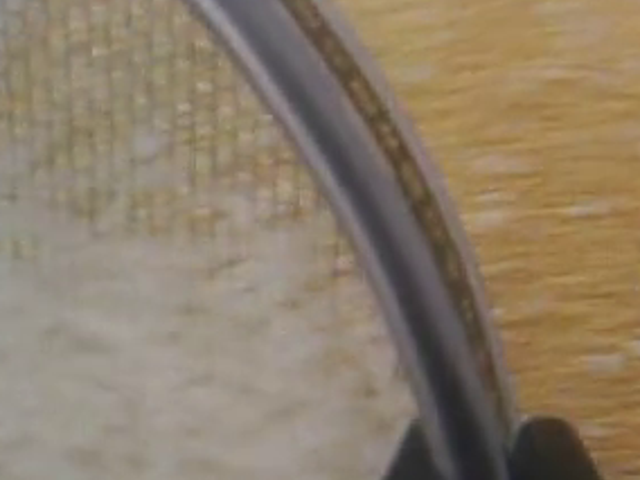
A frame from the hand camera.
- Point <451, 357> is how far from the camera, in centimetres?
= 9.1
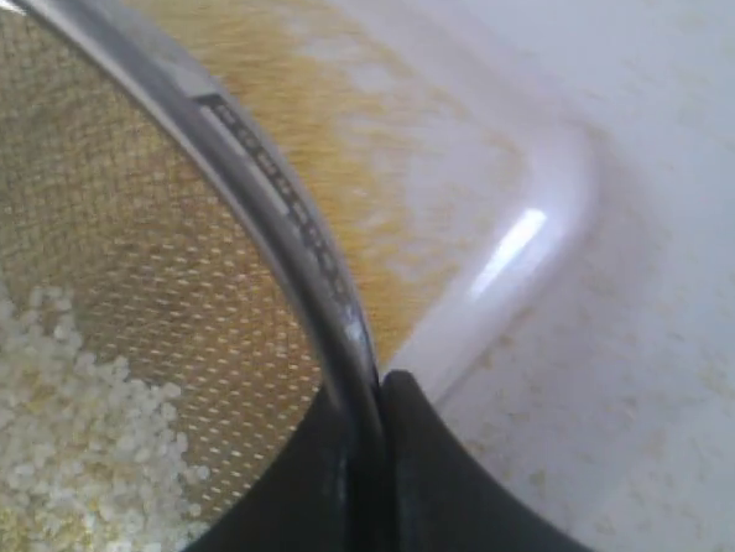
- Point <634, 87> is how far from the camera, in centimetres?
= 17.2
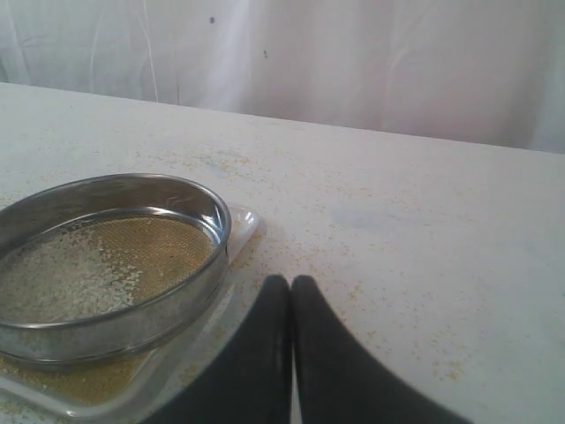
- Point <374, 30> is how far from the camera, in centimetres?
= 66.9
